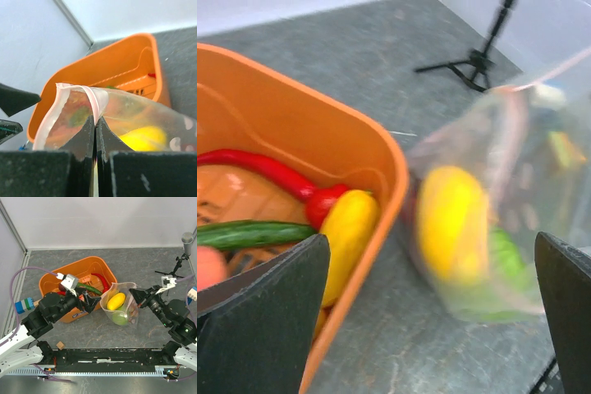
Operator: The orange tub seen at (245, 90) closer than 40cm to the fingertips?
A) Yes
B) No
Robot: A)
